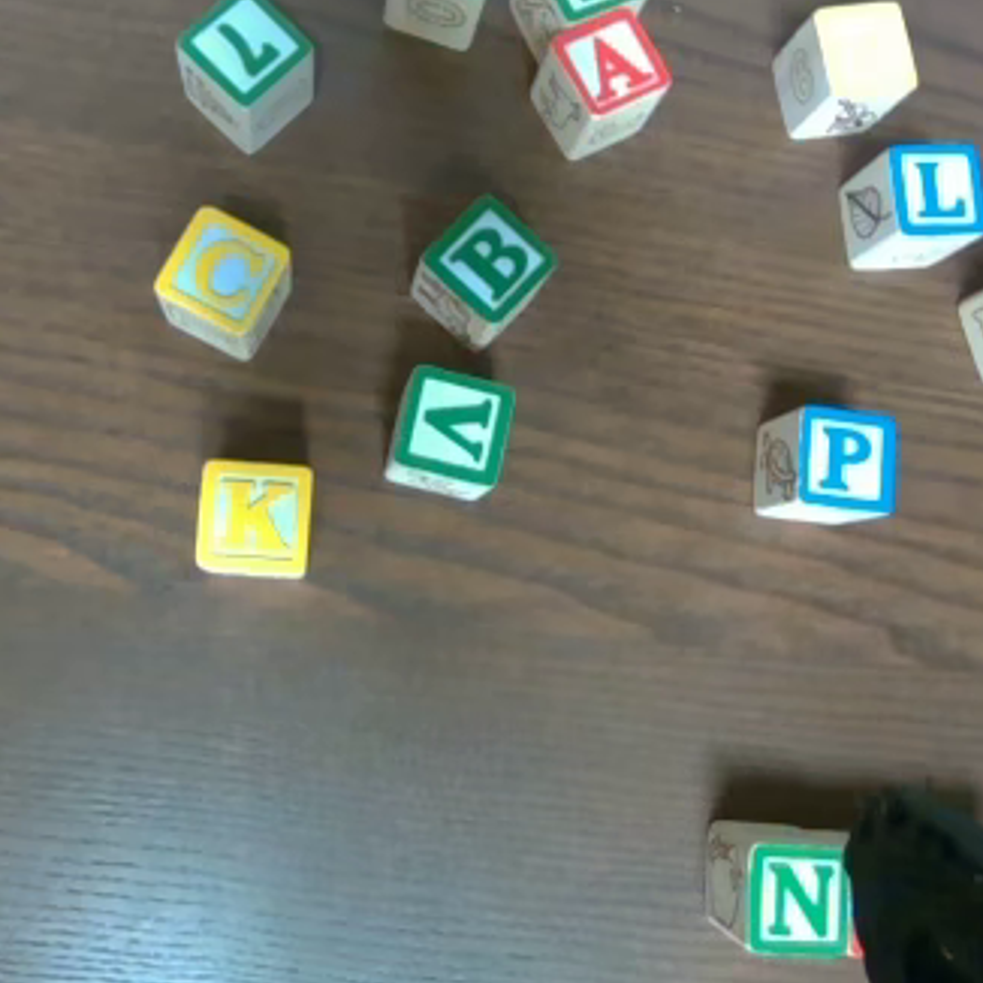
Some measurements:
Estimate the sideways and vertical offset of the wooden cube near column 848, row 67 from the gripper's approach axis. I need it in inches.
right 5.6 inches, then up 2.3 inches
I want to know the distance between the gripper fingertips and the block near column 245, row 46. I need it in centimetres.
25.8 centimetres
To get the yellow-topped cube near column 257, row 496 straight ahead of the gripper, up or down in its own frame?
down
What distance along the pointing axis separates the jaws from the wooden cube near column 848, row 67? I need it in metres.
0.265 metres
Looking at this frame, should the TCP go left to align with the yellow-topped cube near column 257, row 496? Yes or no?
yes
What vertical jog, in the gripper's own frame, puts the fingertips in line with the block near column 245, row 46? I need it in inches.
up 2.5 inches
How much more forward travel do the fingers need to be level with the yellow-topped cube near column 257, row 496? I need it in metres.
0.172 metres
